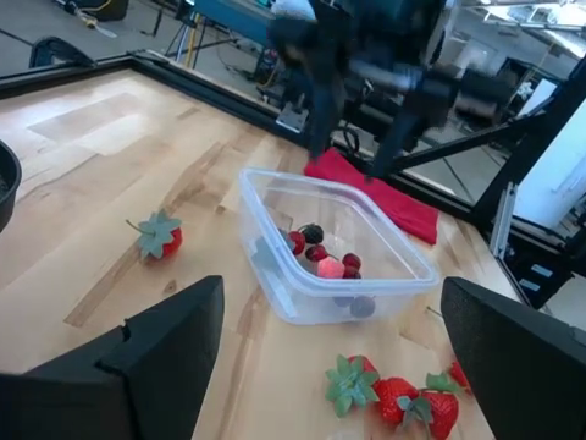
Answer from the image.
**Compute the depth of the spot at pixel (130, 201) in camera coordinates. Measure in metres.**
0.393

**I want to know how far the spot at pixel (468, 311) is from the camera. Measure in metres.**
0.093

**How far into the scene is the spot at pixel (65, 342), counting from the camera? Measure in metres.**
0.247

**Which sits in front relative to the camera, the spot at pixel (51, 179) or the spot at pixel (89, 23)?**
spot at pixel (51, 179)

**Roughly how far is the spot at pixel (103, 246) from the spot at pixel (468, 311) in the actual scene? Measure in metres.**
0.307

